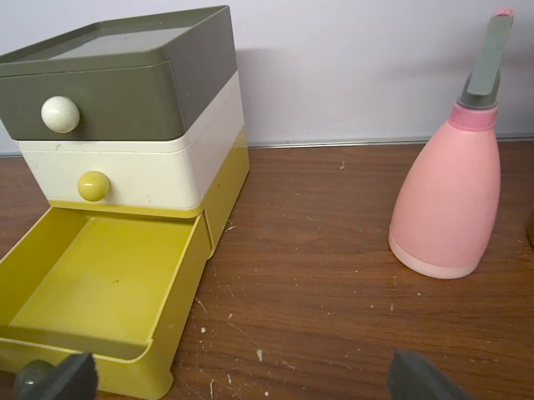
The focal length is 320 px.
Q: If the gripper pushed the pink bottle at 444,214 sideways away from itself, which way would the pink bottle at 444,214 slide, left or right, from the camera's view?
A: right
Q: If a scanner moves across this frame left to right, which of the pink bottle at 444,214 or the yellow knob at 92,182 gets scanned earlier?
A: the yellow knob
Q: In an image editor, if I drag the yellow knob at 92,182 horizontally until it overlaps the gripper, which direction, right or left, do I drag?
A: right
